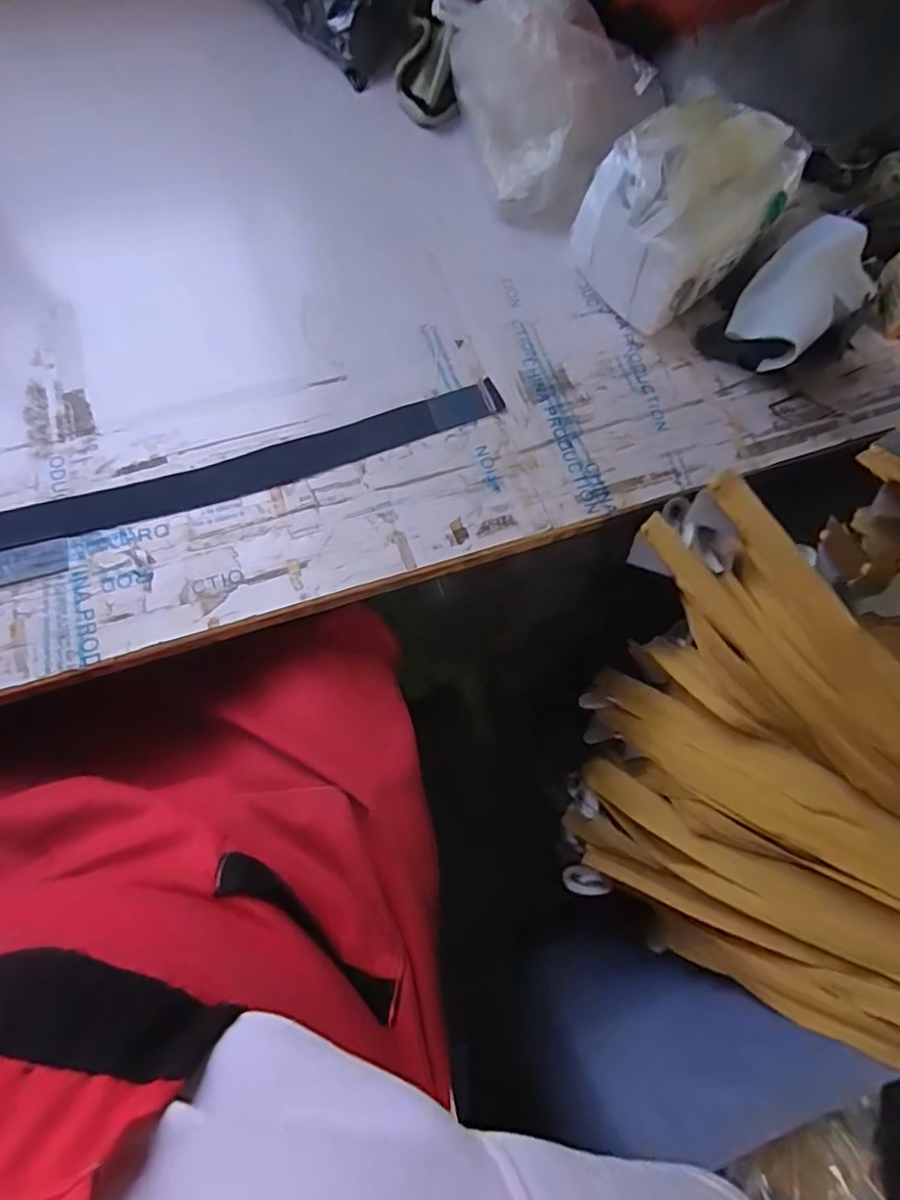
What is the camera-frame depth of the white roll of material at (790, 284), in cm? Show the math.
Edges: (727, 336), (866, 226)
Physical size across the line of sight ≈ 17.6 cm
Size in the image = sqrt((866 - 727)^2 + (336 - 226)^2) = 177 px
Focal length ≈ 590 px
Depth = focal length * physical size / size in the image = 590 * 17.6 / 177 = 58.7 cm
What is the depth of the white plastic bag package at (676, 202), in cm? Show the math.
Edges: (775, 116), (607, 307)
Physical size across the line of sight ≈ 25.3 cm
Size in the image = sqrt((775 - 607)^2 + (307 - 116)^2) = 254 px
Depth = focal length * physical size / size in the image = 590 * 25.3 / 254 = 58.8 cm
